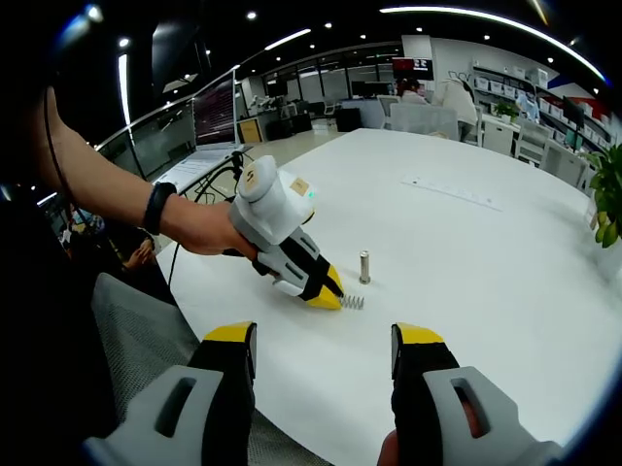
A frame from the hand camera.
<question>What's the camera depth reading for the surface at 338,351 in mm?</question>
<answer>224</answer>
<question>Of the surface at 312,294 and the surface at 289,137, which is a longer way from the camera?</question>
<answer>surface at 289,137</answer>
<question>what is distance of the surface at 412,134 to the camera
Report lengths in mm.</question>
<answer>903</answer>
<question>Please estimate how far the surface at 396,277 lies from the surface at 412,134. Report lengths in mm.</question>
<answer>933</answer>
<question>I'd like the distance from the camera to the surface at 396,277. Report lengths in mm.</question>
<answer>294</answer>
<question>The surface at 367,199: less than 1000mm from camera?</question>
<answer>Yes.</answer>
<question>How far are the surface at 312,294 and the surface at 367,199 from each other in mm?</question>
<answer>308</answer>
